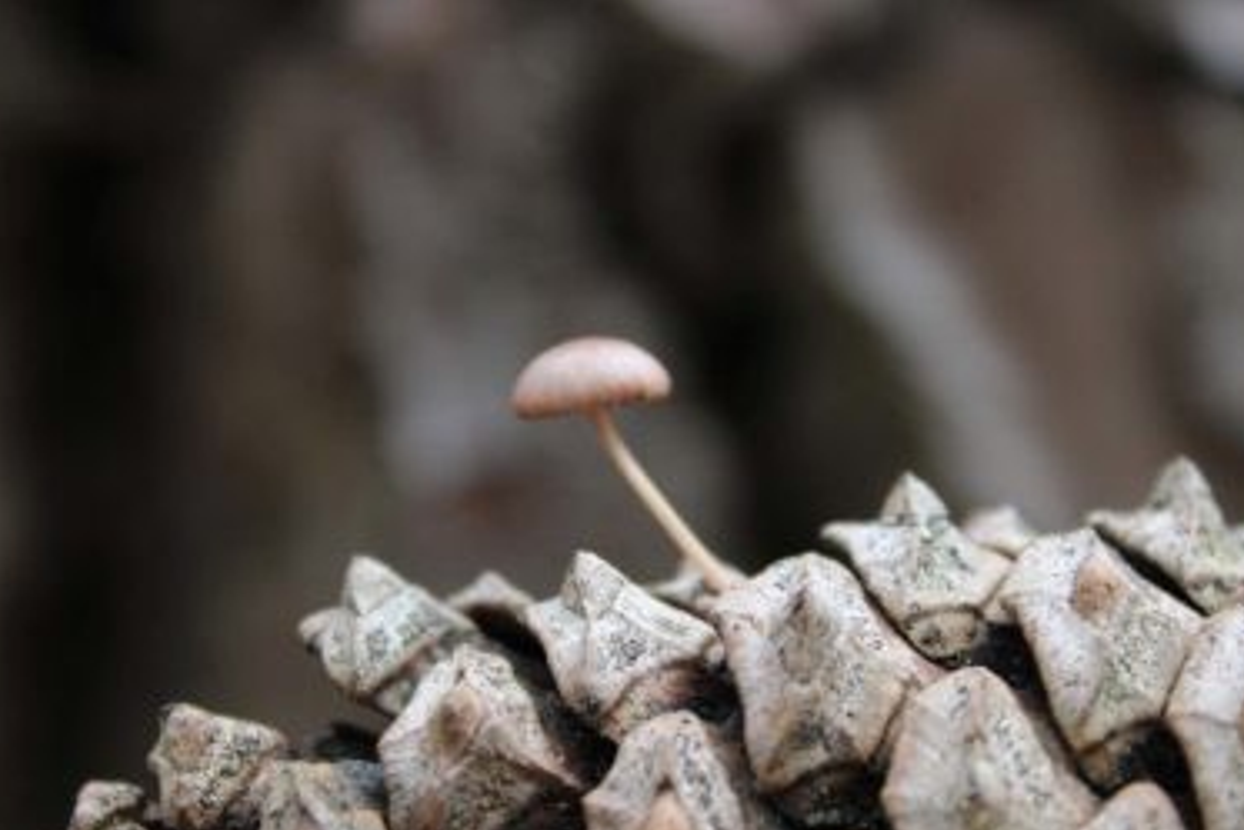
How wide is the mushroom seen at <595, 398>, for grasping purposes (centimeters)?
0.9 centimeters

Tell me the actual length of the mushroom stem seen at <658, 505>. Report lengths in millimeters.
12 millimeters

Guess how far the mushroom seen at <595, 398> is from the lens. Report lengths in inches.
6.7 inches

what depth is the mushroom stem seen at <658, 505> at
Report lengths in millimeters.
173 millimeters

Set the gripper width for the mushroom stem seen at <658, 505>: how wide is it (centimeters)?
0.1 centimeters

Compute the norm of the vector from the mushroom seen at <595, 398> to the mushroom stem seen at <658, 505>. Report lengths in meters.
0.007 meters

